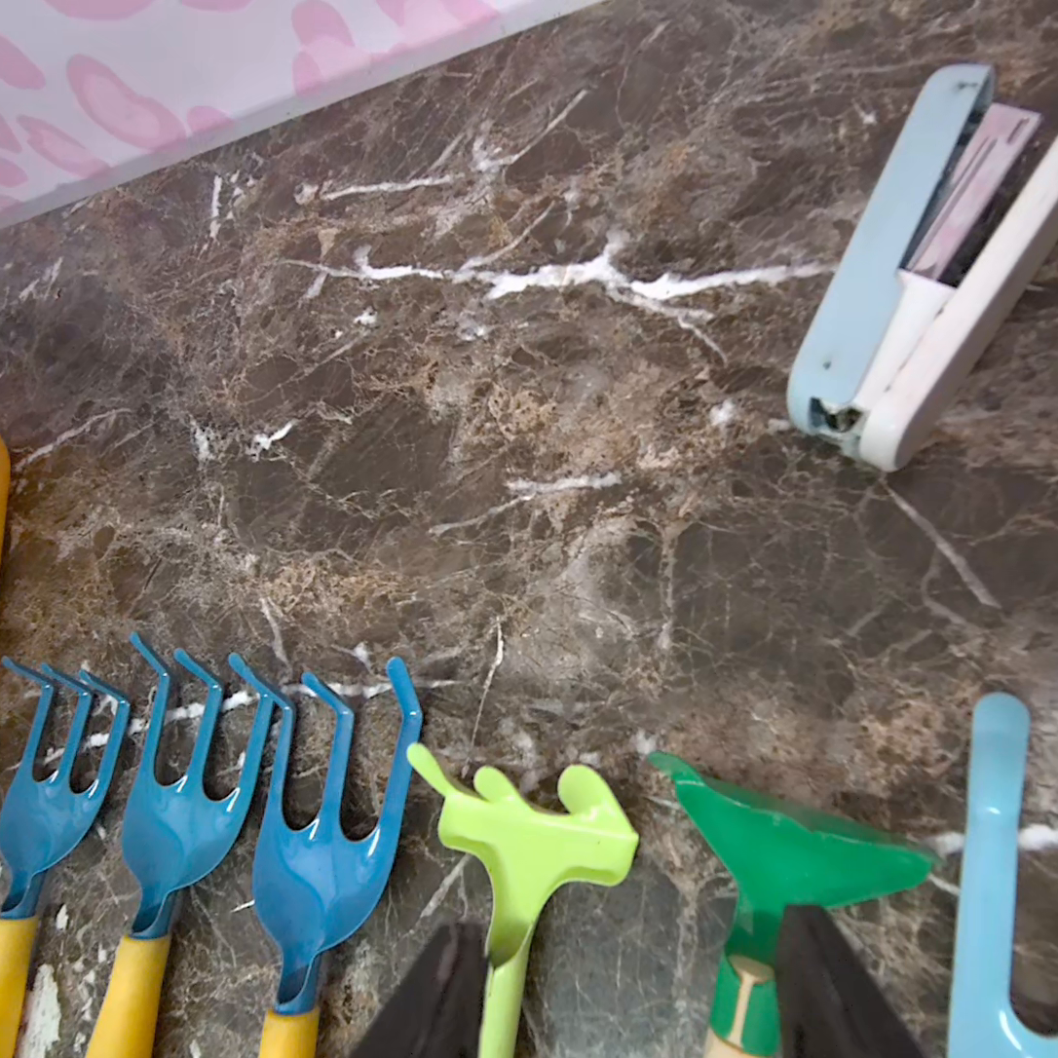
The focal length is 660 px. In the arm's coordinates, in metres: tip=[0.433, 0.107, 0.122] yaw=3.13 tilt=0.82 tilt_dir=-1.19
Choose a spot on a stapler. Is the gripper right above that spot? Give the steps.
Stapler: pixel (901, 330)
Where the gripper would land: (767, 881)
Offset right in the image ≈ 0.049 m
Offset up in the image ≈ 0.136 m
Image right, in the arm's axes = (cos(yaw), sin(yaw)) = (cos(3.13), sin(3.13)) = (-1.000, 0.012)
Image up, in the arm's axes = (-sin(yaw), cos(yaw)) = (-0.012, -1.000)
Move = offset right · image right + offset up · image up = 0.049 · (-1.000, 0.012) + 0.136 · (-0.012, -1.000) = (-0.051, -0.135) m
Target = tip + move = (0.433, 0.107) + (-0.051, -0.135) = (0.382, -0.028) m
Length of the move = √((-0.051)² + (-0.135)²) = 0.144 m
Lined up (within 0.02 m)? 0.144 ≥ 0.02, so no
